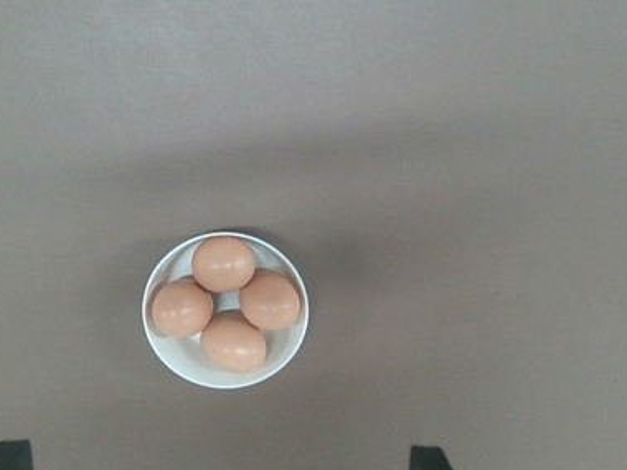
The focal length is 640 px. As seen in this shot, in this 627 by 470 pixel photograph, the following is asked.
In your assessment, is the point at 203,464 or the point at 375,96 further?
the point at 203,464

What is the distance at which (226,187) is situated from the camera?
48.1 centimetres

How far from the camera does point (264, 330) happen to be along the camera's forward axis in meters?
0.479

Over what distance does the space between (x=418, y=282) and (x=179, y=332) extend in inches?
7.50

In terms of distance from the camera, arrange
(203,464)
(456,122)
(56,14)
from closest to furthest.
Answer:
(56,14), (456,122), (203,464)

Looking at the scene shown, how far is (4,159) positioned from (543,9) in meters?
0.413

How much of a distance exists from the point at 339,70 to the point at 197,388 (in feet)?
0.899

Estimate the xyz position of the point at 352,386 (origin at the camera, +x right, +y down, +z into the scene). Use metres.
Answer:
(0.031, 0.124, 0.525)

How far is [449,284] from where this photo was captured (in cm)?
51.4

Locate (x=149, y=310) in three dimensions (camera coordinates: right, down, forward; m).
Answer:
(-0.120, 0.055, 0.459)

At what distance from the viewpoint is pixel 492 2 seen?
469 millimetres

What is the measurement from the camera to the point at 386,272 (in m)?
0.507

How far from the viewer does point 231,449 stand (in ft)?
1.734

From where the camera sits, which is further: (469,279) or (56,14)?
(469,279)

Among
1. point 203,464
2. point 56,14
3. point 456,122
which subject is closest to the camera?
point 56,14

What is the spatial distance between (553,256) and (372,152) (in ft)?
0.552

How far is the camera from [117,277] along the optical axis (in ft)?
1.603

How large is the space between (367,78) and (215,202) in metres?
0.146

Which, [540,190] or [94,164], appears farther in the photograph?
[540,190]

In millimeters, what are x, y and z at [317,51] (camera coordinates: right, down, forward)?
(3, -134, 465)

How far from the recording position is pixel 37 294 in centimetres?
48.6

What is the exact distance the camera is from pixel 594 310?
0.531 metres

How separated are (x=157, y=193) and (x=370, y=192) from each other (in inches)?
6.36
